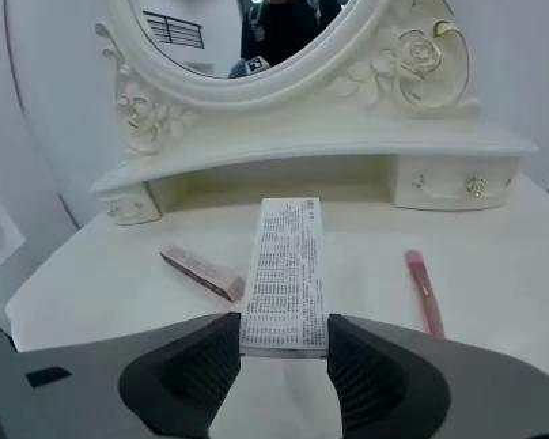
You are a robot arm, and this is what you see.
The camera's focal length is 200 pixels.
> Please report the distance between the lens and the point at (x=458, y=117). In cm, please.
22.4 centimeters
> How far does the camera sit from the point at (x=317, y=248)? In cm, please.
12.2 centimeters
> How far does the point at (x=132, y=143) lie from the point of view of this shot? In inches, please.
16.0 inches
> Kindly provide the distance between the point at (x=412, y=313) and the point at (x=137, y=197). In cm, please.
41.6 centimeters
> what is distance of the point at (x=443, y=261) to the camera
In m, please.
0.156 meters
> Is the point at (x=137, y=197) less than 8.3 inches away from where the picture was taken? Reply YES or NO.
NO
